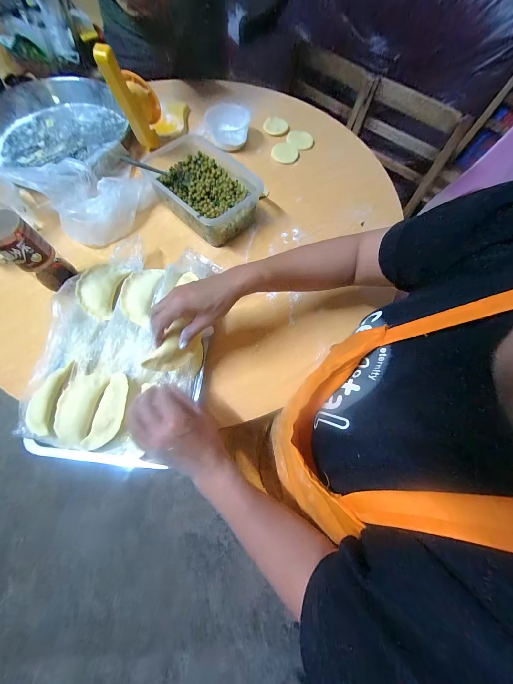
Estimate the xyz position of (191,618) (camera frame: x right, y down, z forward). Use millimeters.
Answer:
(-239, 1020, 911)

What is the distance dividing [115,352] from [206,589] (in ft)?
3.648

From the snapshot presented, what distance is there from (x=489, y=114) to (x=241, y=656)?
228.1 cm

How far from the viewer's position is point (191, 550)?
103.2 cm

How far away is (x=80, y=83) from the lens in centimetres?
65.3

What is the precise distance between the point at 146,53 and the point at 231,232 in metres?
0.629

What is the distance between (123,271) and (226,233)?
8.56 inches

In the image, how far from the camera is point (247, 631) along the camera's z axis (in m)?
0.897

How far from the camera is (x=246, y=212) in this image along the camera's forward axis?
52.2cm

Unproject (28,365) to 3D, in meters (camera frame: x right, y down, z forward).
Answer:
(-0.406, 0.042, 0.440)

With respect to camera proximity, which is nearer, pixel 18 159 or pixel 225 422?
pixel 225 422

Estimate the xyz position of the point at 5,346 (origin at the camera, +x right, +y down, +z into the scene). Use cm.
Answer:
(-46.1, 0.9, 45.4)

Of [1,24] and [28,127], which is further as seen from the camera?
[1,24]

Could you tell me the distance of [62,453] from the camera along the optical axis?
0.377 meters

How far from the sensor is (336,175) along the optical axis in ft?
2.117

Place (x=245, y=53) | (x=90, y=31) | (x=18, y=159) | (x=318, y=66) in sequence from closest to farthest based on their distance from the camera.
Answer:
(x=18, y=159), (x=245, y=53), (x=318, y=66), (x=90, y=31)

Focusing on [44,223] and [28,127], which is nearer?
[44,223]

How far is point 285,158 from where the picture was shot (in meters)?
0.646

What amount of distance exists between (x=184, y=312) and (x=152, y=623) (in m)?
1.244

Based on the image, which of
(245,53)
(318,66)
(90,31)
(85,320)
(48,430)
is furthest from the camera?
(90,31)

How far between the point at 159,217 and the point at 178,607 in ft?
4.419

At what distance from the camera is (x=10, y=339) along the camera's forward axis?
0.460m

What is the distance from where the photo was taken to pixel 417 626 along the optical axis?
257 millimetres
